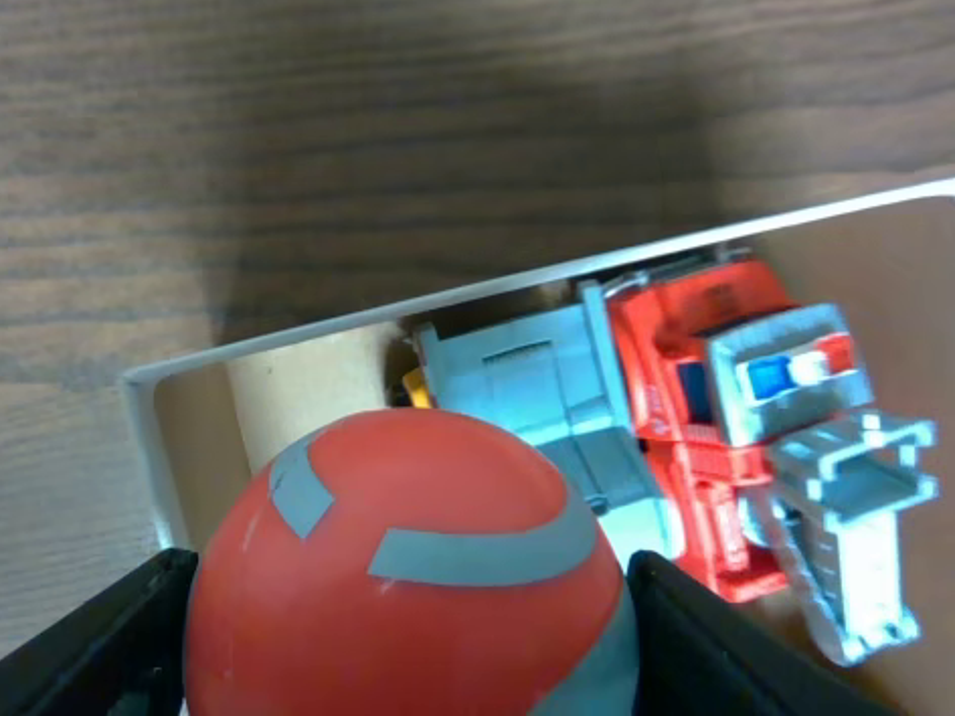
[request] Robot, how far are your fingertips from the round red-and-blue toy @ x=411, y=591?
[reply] ~0.9 in.
